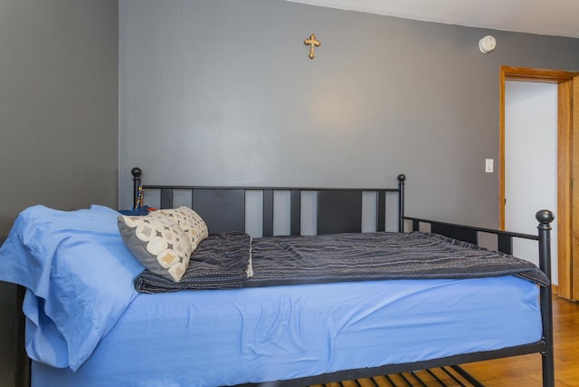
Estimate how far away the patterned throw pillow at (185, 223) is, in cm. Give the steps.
Edges: (151, 212), (193, 251)
Physical span ≈ 26.1 cm
Apparent span = √((193 - 151)² + (251 - 212)²) = 57 px
Focal length ≈ 300 px
Depth = focal length × physical span / apparent span = 300 × 26.1 / 57 = 137.4 cm
